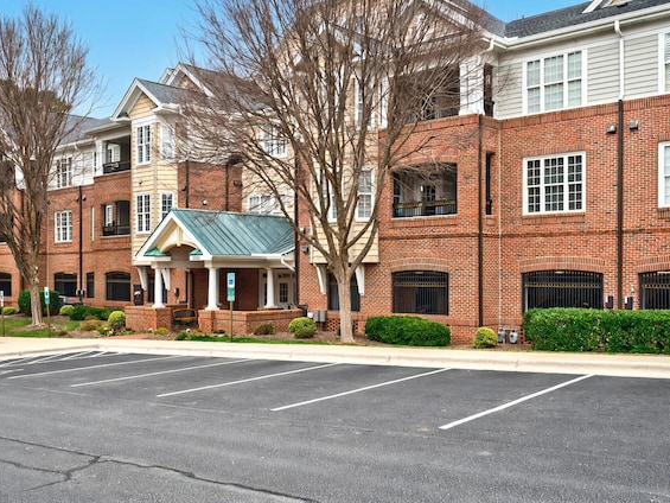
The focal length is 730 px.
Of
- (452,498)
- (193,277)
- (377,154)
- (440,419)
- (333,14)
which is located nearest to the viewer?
(452,498)

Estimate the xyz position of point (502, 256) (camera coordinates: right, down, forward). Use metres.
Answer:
(5.26, 0.17, 22.92)

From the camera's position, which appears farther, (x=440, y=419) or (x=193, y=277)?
(x=193, y=277)

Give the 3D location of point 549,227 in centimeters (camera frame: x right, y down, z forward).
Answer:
(646, -73, 2193)

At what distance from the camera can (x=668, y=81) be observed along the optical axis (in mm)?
20114

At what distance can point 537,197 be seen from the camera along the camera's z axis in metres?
22.5

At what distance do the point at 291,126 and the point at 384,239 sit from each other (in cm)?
507

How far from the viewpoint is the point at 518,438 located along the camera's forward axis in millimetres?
9048

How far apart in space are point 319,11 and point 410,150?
6.15 metres

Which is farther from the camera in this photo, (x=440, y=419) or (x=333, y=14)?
(x=333, y=14)

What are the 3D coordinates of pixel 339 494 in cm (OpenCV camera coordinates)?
(5, 232, 695)

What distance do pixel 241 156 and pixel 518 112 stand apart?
8746mm

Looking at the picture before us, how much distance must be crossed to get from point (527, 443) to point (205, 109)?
15.3m

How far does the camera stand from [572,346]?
1813 centimetres

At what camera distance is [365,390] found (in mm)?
13171

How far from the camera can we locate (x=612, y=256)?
20726mm

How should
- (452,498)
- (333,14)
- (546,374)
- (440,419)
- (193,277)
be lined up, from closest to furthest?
(452,498) → (440,419) → (546,374) → (333,14) → (193,277)

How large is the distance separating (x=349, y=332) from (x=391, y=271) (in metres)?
3.11

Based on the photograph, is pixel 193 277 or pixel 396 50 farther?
pixel 193 277

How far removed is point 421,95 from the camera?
2026 centimetres

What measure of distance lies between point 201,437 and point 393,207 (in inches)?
618

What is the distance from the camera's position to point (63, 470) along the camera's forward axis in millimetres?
8046

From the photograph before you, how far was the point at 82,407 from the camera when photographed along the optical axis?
12.3 meters
